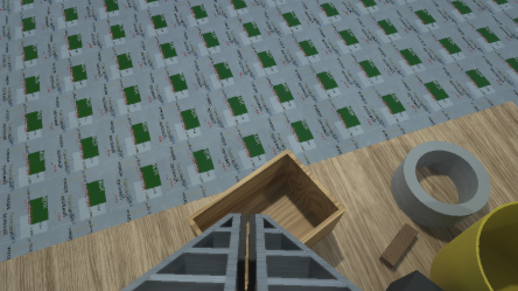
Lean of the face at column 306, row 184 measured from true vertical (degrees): 1
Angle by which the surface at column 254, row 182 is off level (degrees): 89
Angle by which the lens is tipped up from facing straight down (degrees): 31
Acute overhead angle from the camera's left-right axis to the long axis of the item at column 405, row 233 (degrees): 48
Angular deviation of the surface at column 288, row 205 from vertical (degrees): 90
